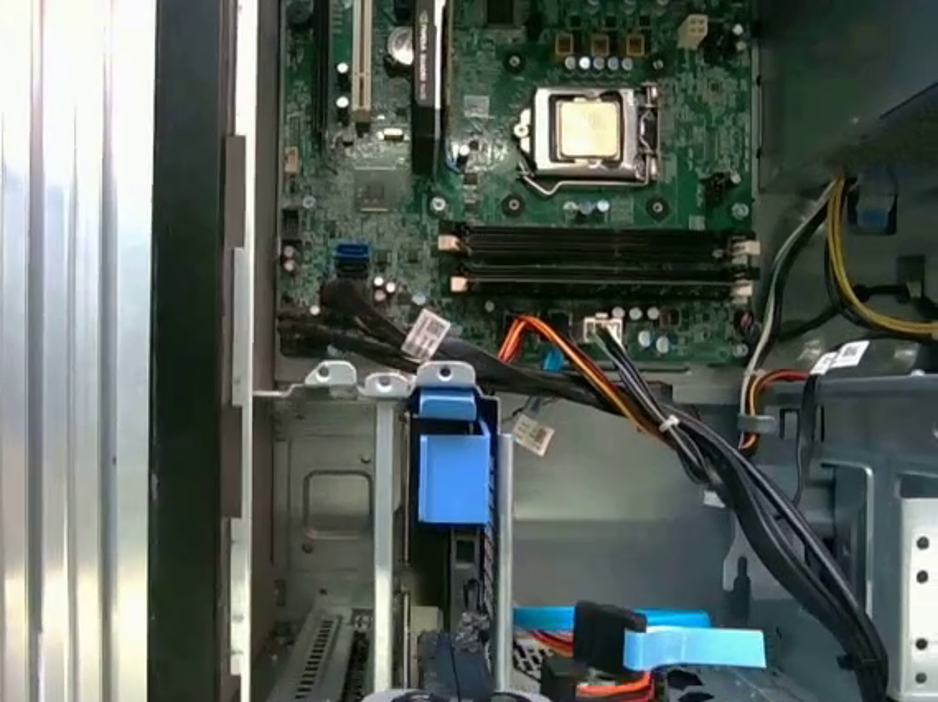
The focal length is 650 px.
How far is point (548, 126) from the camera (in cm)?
33.4
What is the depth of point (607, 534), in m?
0.35
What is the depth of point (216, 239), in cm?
17.7
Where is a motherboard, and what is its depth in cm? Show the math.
Location: (497, 160)
Endpoints: (284, 182), (752, 182)
Size in pixels = 752 - 284 = 468 px
Actual size: about 24.5 cm
Depth = focal length * actual size / size in pixels = 650 * 24.5 / 468 = 34.0 cm
